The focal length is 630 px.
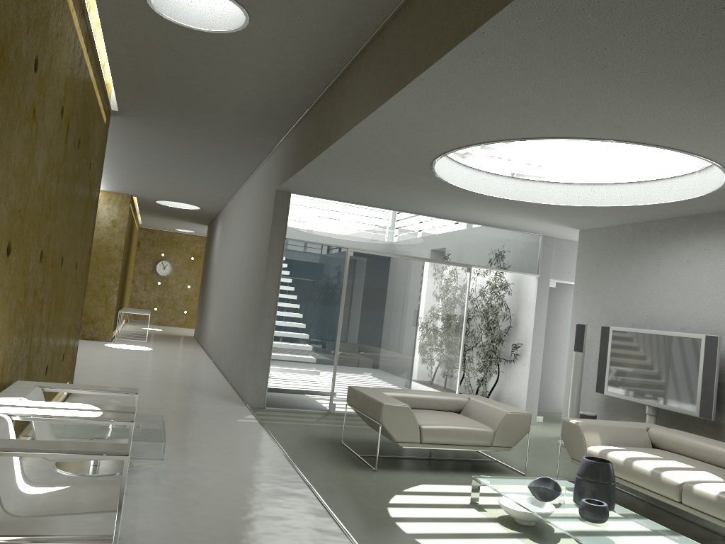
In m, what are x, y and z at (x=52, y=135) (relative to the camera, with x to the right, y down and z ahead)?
(-2.02, -0.89, 4.10)

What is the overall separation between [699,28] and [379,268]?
5728 mm

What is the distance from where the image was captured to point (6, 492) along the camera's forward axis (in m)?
2.60

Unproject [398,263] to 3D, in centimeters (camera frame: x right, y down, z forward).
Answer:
(47, -12, 829)

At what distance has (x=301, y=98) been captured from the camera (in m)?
6.07

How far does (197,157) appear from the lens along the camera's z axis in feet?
30.6

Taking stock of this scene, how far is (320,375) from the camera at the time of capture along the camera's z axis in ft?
26.1

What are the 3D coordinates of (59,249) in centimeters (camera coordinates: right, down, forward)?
(-241, -18, 498)

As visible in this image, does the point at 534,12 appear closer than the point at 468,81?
Yes

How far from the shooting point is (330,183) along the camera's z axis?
23.0 ft

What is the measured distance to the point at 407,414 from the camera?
17.6 feet

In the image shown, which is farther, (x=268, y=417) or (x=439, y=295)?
(x=439, y=295)

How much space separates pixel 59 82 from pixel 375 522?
3.50m

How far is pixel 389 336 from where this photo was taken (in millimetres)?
8238

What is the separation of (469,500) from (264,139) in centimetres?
500

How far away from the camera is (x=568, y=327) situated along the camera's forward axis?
938 cm

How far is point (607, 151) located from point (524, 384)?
4.37 metres

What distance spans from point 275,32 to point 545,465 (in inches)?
187

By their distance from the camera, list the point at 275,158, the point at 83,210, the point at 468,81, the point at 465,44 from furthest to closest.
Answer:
the point at 275,158 → the point at 83,210 → the point at 468,81 → the point at 465,44

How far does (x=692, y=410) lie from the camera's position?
595cm

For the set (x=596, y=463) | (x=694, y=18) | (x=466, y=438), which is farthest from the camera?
(x=466, y=438)

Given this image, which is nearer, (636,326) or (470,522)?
(470,522)

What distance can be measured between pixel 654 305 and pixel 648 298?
12cm
